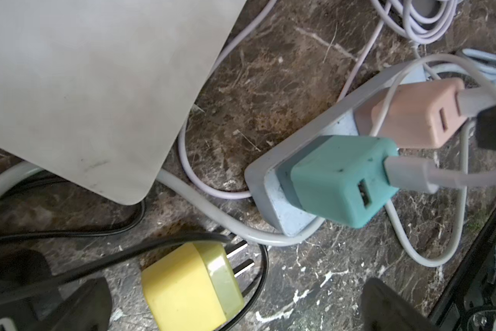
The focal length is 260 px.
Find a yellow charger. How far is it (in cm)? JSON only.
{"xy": [194, 297], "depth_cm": 13.2}
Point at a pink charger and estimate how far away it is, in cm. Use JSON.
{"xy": [424, 120], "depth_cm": 13.7}
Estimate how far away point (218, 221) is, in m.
0.146
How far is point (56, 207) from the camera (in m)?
0.130
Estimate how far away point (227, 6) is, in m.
0.153
